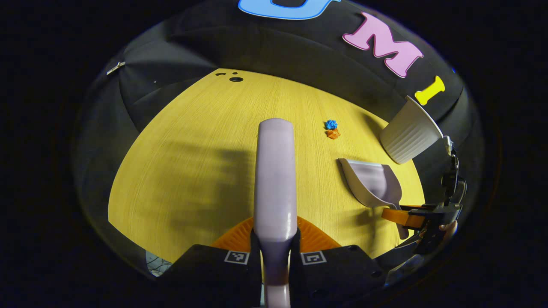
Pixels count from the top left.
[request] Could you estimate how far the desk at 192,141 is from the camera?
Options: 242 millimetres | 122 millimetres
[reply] 242 millimetres
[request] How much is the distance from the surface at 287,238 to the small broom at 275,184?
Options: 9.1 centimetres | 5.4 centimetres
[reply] 5.4 centimetres
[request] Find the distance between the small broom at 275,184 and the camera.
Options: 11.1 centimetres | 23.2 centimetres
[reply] 11.1 centimetres
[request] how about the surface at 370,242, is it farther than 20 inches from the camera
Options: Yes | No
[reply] No
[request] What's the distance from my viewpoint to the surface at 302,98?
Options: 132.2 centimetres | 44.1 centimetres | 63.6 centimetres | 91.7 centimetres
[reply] 44.1 centimetres
